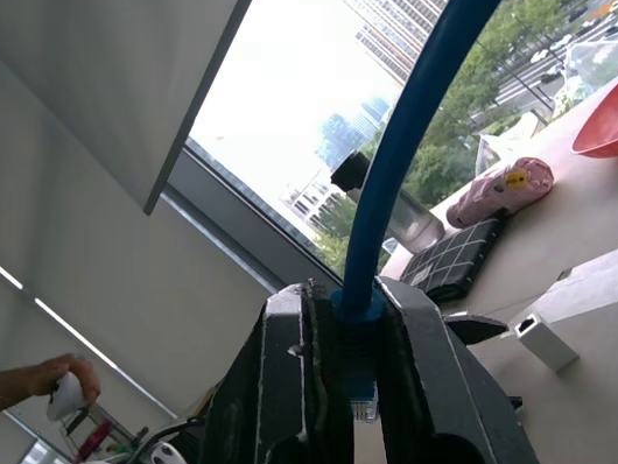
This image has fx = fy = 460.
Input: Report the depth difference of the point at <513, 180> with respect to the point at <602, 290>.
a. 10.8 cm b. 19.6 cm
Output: b. 19.6 cm
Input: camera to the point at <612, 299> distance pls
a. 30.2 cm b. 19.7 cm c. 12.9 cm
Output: a. 30.2 cm
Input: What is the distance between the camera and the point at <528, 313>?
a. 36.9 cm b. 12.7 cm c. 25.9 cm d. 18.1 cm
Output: a. 36.9 cm
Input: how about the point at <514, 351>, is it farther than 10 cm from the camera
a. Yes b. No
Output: a. Yes
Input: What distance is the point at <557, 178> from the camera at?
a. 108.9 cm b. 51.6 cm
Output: b. 51.6 cm
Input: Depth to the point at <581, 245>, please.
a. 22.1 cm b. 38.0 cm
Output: b. 38.0 cm
